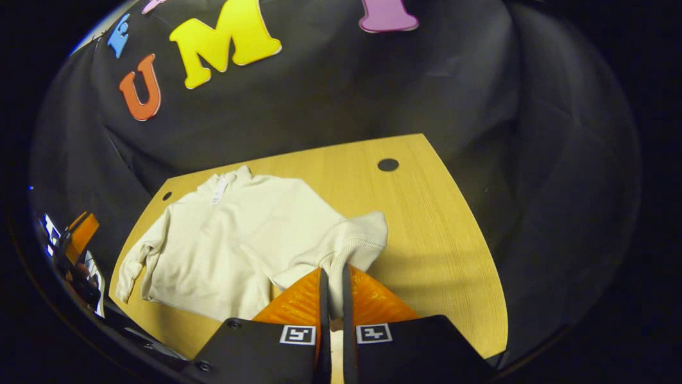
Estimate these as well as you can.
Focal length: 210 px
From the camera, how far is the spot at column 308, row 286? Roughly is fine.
110 mm
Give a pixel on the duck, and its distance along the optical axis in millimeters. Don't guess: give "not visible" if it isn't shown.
not visible
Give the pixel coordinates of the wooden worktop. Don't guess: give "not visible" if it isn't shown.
column 436, row 228
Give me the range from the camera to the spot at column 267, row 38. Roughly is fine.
384 mm
